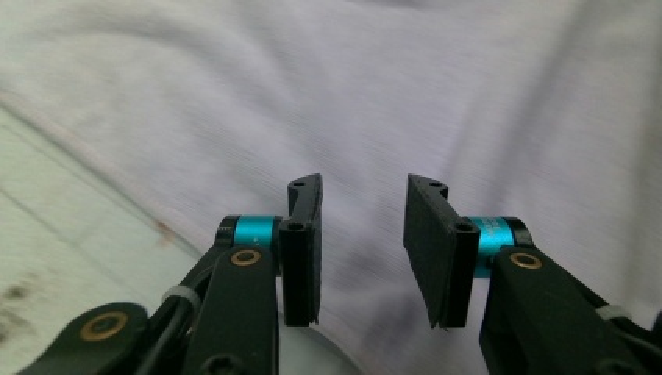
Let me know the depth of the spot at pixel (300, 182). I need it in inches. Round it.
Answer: Around 4 in.
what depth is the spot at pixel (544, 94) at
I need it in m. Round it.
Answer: Maybe 0.17 m.
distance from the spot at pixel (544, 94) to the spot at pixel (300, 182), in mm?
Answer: Close to 141 mm.
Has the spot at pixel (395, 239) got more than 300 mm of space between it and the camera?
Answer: nope
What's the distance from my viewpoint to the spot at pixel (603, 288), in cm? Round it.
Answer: Approximately 12 cm.
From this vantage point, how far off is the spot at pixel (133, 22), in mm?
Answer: Its depth is about 185 mm.
